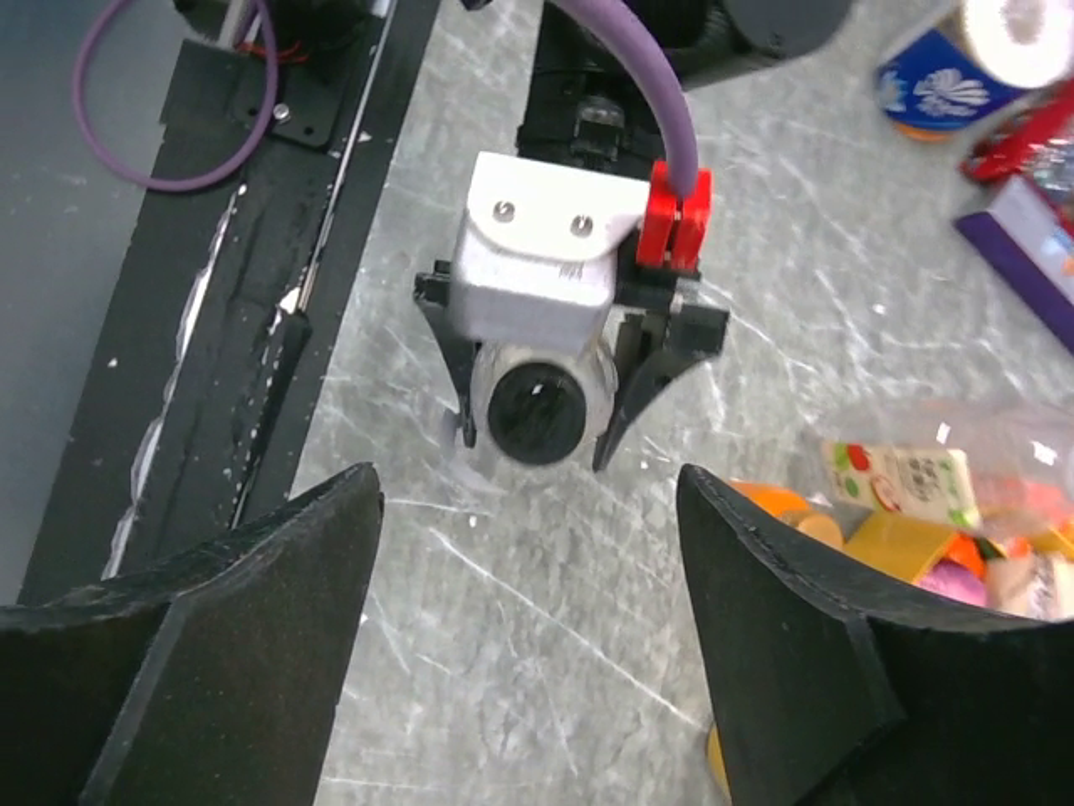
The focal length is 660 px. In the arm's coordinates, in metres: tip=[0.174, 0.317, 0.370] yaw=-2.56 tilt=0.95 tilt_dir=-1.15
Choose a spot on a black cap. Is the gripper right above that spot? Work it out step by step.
Black cap: at (537, 403)
Spot straight below the gripper: (443, 451)
Error right in the picture ~ 0.011 m
Error up in the picture ~ 0.020 m
Picture right, in the arm's axes = (cos(yaw), sin(yaw)) = (cos(-2.56), sin(-2.56)) = (-0.836, -0.549)
Picture up, in the arm's axes = (-sin(yaw), cos(yaw)) = (0.549, -0.836)
Move = error right * picture right + error up * picture up = 0.011 * (-0.836, -0.549) + 0.020 * (0.549, -0.836) = (0.002, -0.023) m
New position = tip + move = (0.174, 0.317) + (0.002, -0.023) = (0.176, 0.294) m
Distance to move = sqrt(0.002**2 + (-0.023)**2) = 0.023 m
Lined up (within 0.02 m)? 0.023 >= 0.02, so no
